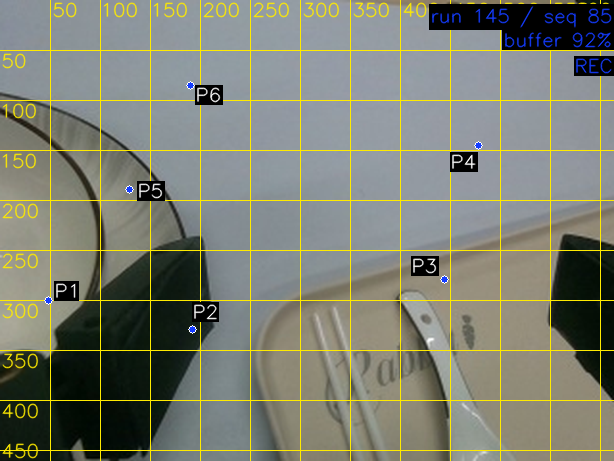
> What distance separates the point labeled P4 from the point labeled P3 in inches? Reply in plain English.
Straight-line distance, the point labeled P4 to the point labeled P3: 5.2 inches.
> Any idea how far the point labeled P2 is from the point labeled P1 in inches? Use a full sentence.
The straight-line distance between the point labeled P2 and the point labeled P1 is 4.8 inches.
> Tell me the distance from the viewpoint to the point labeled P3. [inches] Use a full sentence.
Measured from the camera, the point labeled P3 is 9.6 inches away.
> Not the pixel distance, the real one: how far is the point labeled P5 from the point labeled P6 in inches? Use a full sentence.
A string stretched from the point labeled P5 to the point labeled P6 would measure 3.7 inches.
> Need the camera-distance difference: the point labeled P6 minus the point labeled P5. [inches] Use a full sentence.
Seen from the camera, the point labeled P6 lies further off than the point labeled P5 by about 2.5 inches.
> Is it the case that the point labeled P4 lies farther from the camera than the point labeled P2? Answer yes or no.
yes
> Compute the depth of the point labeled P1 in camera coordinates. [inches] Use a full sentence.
Looking through the camera, the point labeled P1 is about 7.1 inches away.
